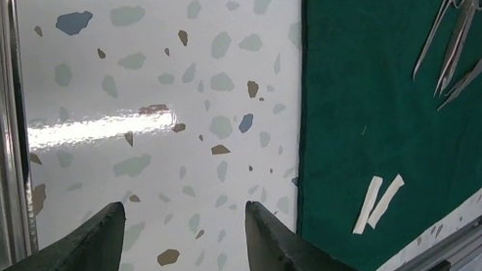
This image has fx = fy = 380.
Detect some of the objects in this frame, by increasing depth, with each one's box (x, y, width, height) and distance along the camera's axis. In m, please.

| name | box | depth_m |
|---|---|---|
| white strip | [353, 176, 29, 59] | 0.433 |
| white strip | [368, 174, 37, 55] | 0.459 |

